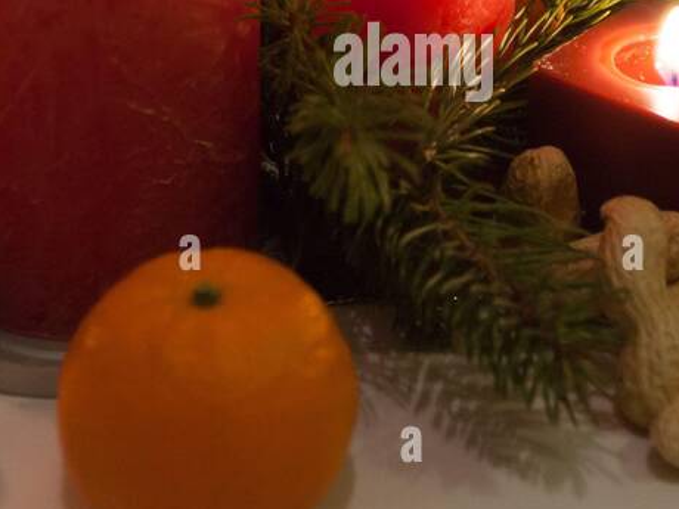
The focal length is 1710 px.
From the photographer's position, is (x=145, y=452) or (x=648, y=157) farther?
(x=648, y=157)

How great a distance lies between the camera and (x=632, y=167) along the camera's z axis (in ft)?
1.80

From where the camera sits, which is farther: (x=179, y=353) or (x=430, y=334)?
(x=430, y=334)

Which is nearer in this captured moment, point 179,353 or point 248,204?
point 179,353

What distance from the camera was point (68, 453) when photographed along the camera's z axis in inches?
18.0

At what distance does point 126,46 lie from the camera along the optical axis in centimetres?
49

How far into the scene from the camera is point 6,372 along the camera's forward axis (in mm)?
525

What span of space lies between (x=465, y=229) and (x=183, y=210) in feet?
0.29

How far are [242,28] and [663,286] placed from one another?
0.15 m

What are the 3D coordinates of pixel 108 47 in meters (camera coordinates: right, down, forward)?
(-0.07, -0.06, 0.49)

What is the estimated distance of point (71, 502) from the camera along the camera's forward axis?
485 mm

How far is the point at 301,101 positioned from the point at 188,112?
3 centimetres

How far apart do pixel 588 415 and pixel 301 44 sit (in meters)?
0.14

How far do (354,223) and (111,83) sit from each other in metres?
0.08

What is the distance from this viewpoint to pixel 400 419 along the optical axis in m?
0.51

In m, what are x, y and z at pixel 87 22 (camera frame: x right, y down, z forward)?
(-0.07, -0.07, 0.48)

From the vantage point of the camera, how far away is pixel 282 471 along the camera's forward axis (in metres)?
0.44

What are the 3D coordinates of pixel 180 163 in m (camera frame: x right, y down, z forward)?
(-0.05, -0.03, 0.52)

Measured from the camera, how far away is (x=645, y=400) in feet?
1.65

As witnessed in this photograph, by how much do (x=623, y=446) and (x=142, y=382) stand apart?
0.49 feet

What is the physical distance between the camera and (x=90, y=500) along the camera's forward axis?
18.1 inches
